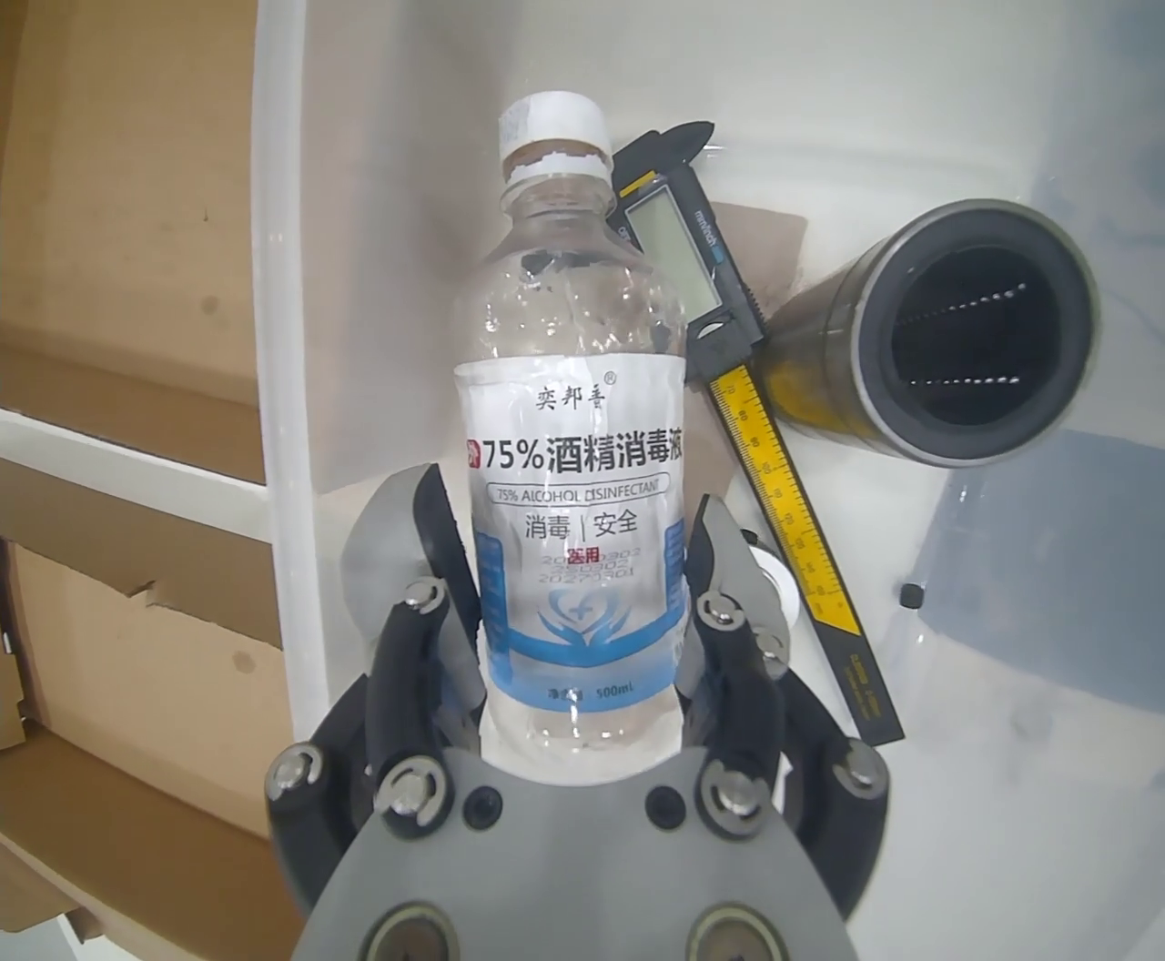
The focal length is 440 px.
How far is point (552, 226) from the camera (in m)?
0.093
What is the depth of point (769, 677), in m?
0.080
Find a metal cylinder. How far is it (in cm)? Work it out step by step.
Location: (871, 359)
Edges: (872, 247), (1006, 454)
Apparent size = sqrt((1006 - 872)^2 + (454 - 247)^2) = 247 px
Actual size ≈ 4.9 cm
Distance = focal length * actual size / apparent size = 440 * 4.9 / 247 = 8.7 cm
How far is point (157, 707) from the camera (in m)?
0.243
